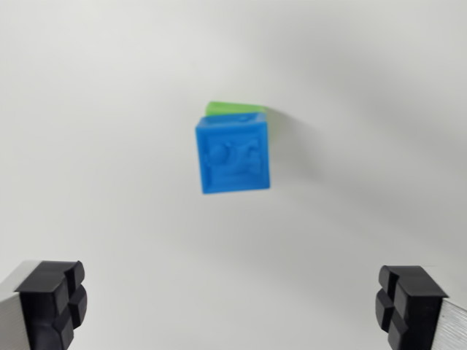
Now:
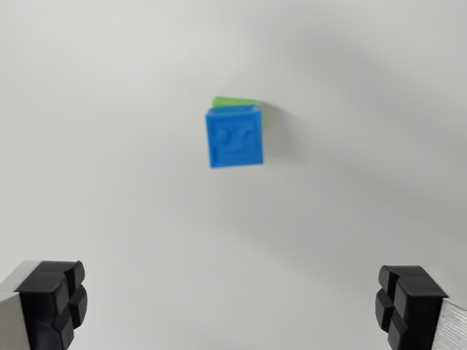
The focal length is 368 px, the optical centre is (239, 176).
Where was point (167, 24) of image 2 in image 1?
[150, 14]
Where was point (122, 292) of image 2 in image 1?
[101, 335]
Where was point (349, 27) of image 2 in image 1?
[375, 16]
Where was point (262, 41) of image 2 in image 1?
[267, 34]
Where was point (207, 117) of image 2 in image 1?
[198, 129]
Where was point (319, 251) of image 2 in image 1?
[337, 285]
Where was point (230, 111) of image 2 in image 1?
[227, 122]
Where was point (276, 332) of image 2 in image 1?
out of view
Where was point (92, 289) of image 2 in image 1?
hidden
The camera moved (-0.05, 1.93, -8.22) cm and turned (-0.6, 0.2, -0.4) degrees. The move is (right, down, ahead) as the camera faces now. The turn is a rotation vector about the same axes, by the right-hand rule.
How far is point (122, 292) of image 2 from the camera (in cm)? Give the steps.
In image 1: (101, 335)
Lens distortion: small
Without the rotation = (101, 335) rotated by (0.6, -0.2, 0.4) degrees = (99, 330)
Shift in y = 330 - 292 = 38 px
Pixels from centre = 330 - 176 = 154 px
Depth = (focal length * move down - pixels from centre * move ahead) / shift = (368 * 1.93 - 154 * (-8.22)) / 38 = (710.24 - (-1265.88)) / 38 = 1976.12 / 38 = 52.0 cm
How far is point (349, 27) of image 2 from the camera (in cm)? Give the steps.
In image 1: (375, 16)
Lens distortion: small
Without the rotation = (375, 16) rotated by (0.6, -0.2, 0.4) degrees = (375, 13)
Shift in x = 375 - 349 = 26 px
Pixels from centre = 375 - 239 = 136 px
Depth = (focal length * move right - pixels from centre * move ahead) / shift = (368 * (-0.05) - 136 * (-8.22)) / 26 = (-18.4 - (-1117.92)) / 26 = 1099.52 / 26 = 42.3 cm
